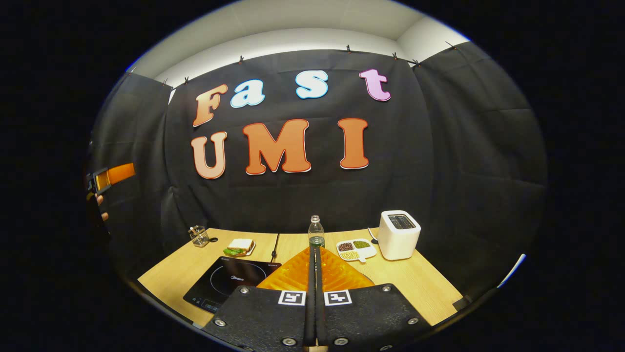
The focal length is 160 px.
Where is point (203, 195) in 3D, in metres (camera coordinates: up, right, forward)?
(-0.107, -0.649, 0.759)

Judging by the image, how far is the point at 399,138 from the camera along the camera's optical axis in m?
0.746

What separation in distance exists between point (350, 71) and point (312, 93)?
31.5cm

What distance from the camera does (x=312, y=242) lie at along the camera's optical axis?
48.5 centimetres

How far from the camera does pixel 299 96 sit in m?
0.722

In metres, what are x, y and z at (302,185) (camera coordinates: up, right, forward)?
(-0.032, -0.054, 0.775)

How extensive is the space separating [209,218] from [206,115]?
0.719 metres

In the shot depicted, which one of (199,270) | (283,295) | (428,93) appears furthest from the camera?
(428,93)

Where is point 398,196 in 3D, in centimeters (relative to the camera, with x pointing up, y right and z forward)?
(-10.5, 48.2, 78.5)

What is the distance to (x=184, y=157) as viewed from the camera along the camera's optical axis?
70.3cm

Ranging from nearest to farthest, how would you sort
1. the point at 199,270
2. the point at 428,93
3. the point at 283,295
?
the point at 283,295, the point at 199,270, the point at 428,93

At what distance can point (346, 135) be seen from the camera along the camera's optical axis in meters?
0.746

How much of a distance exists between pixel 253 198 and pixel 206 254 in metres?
0.417

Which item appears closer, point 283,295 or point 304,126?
point 283,295

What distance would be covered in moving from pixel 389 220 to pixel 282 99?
816mm

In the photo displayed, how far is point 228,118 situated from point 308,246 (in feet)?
2.795

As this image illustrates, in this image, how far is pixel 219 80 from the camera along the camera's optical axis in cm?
70.0

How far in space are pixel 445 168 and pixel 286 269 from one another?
0.965 metres

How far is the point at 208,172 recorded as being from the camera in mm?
736

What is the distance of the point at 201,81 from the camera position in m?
0.692

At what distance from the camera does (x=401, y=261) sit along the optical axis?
1.388 ft

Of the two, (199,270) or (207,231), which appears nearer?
(199,270)

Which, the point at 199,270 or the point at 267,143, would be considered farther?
the point at 267,143
